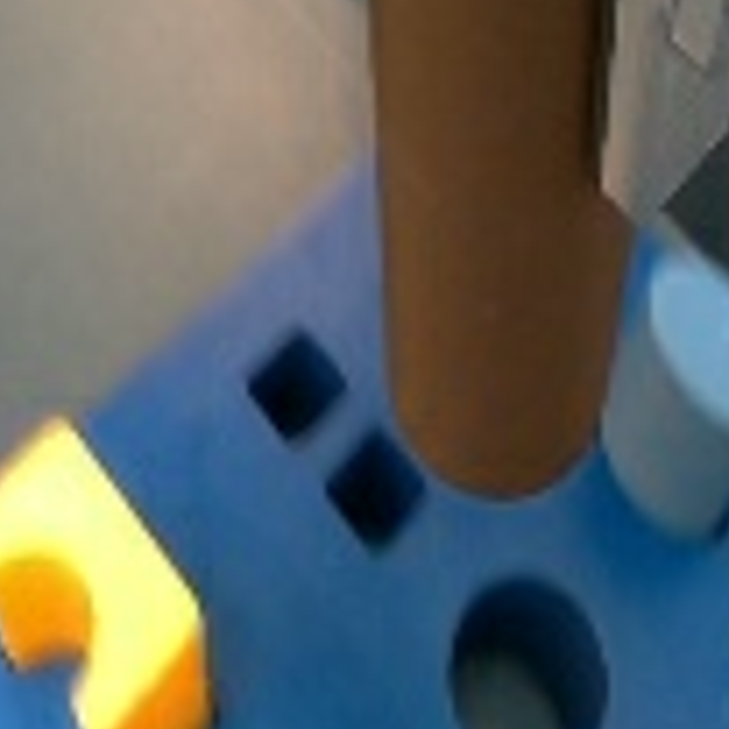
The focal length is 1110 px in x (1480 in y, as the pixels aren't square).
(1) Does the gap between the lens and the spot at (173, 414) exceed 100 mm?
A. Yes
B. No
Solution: A. Yes
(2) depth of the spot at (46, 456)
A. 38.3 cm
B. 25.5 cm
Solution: B. 25.5 cm
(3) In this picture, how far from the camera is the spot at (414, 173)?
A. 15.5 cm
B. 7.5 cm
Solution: A. 15.5 cm
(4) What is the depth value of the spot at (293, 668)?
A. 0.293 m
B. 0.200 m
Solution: A. 0.293 m
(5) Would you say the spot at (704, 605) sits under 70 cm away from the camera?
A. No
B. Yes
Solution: B. Yes
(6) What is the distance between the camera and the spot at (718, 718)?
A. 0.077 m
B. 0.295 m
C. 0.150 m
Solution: B. 0.295 m
